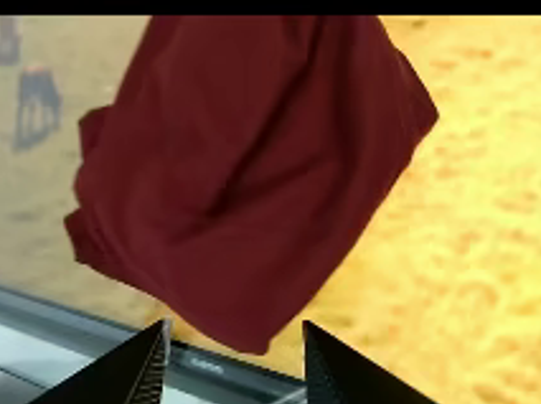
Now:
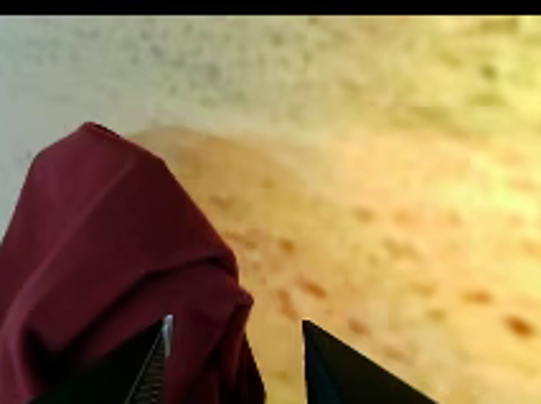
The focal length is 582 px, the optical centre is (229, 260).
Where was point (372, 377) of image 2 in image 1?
on the gripper
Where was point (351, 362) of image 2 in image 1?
on the gripper
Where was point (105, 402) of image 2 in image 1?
on the gripper
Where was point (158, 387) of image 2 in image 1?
on the gripper
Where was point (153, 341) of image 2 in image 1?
on the gripper
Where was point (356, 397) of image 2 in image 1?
on the gripper
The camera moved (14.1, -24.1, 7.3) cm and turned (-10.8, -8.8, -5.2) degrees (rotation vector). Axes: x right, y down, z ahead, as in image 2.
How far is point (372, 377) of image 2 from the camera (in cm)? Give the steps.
Match in image 1: it moves with the camera, so can't triangulate
Estimated depth ≈ 15.5 cm
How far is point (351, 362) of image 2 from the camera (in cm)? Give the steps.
Match in image 1: it moves with the camera, so can't triangulate
Estimated depth ≈ 16.5 cm
